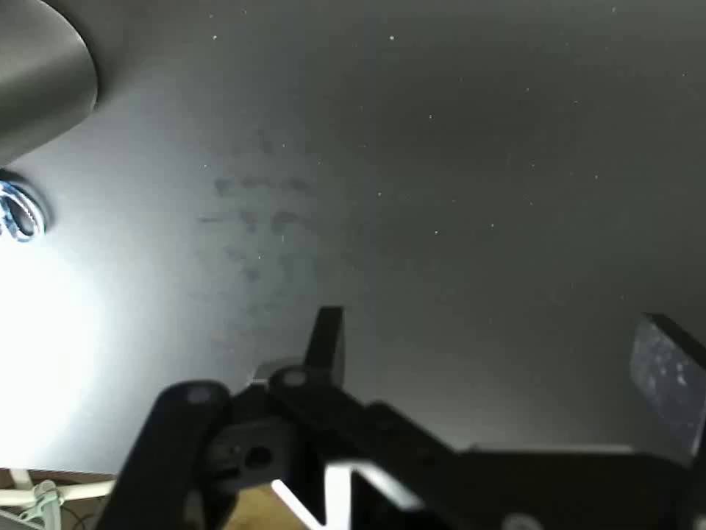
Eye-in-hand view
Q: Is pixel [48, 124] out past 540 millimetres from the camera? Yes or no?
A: No
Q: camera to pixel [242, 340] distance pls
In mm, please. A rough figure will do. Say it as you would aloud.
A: Five hundred twenty-nine millimetres
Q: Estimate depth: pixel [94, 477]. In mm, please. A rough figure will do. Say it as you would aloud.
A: One thousand five hundred twenty-nine millimetres
